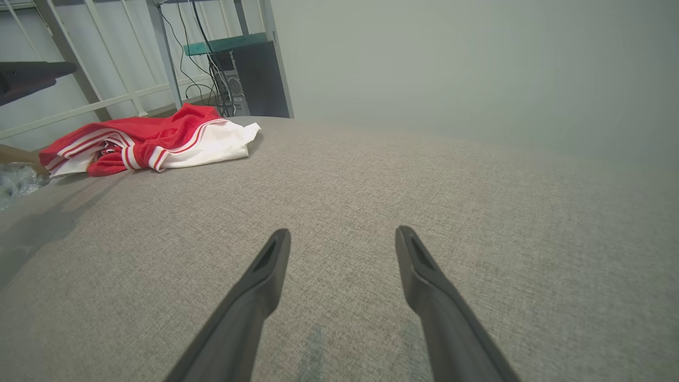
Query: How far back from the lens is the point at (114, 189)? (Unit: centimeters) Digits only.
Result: 30.0
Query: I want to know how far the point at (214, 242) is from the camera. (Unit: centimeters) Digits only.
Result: 19.5
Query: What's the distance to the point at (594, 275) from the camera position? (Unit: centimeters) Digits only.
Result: 13.4
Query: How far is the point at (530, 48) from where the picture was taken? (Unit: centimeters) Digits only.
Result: 44.9
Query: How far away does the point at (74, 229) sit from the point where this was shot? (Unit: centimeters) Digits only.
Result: 24.8
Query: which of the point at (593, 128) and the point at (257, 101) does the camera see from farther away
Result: point at (257, 101)
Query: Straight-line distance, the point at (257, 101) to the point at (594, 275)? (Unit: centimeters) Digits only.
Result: 168.4
